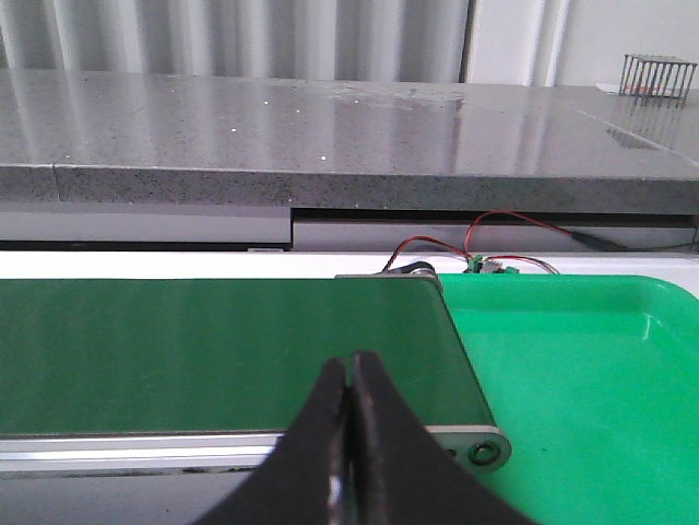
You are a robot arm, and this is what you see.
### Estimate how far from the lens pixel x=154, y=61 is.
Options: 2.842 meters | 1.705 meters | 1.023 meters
1.023 meters

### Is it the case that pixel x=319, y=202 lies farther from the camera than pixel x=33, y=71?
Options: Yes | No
No

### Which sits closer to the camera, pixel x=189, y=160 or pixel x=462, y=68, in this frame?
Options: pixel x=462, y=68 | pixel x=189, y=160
pixel x=189, y=160

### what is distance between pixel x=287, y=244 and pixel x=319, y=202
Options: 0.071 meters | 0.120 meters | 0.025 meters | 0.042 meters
0.071 meters

